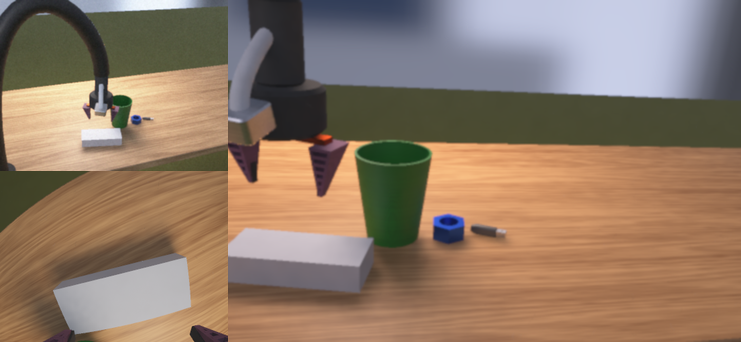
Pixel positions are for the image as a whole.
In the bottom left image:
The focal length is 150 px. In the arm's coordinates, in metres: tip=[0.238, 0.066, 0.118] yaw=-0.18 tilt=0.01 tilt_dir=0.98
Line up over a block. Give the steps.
Block: pixel (125, 293)
Where the gripper would land: (127, 291)
Error right in the image ≈ -0.001 m
Error up in the image ≈ -0.003 m
Image right, in the arm's axes = (cos(yaw), sin(yaw)) = (cos(-0.18), sin(-0.18)) = (0.984, -0.179)
Image up, in the arm's axes = (-sin(yaw), cos(yaw)) = (0.179, 0.984)
Move = error right · image right + error up · image up = -0.001 · (0.984, -0.179) + (-0.003) · (0.179, 0.984) = (-0.002, -0.003) m
Goal = tip + move = (0.238, 0.066) + (-0.002, -0.003) = (0.236, 0.063) m
Length of the move = √((-0.002)² + (-0.003)²) = 0.004 m
Lined up already (within 0.02 m)? 0.004 < 0.02, so yes
